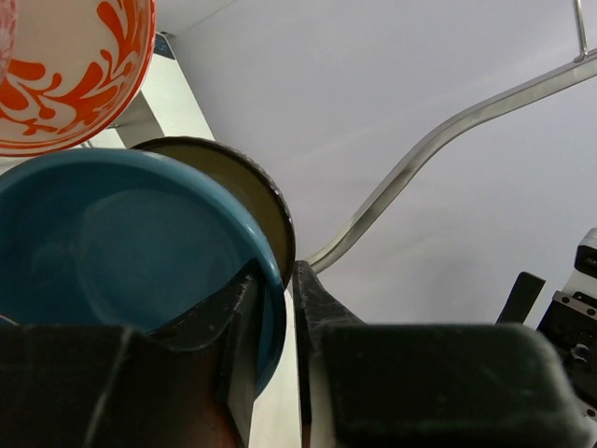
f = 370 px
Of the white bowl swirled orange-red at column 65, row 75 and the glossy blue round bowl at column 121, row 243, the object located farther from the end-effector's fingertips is the white bowl swirled orange-red.
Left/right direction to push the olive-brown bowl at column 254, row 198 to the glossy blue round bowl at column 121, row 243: left.
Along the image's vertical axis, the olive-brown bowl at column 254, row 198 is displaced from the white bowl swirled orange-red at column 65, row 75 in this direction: down.
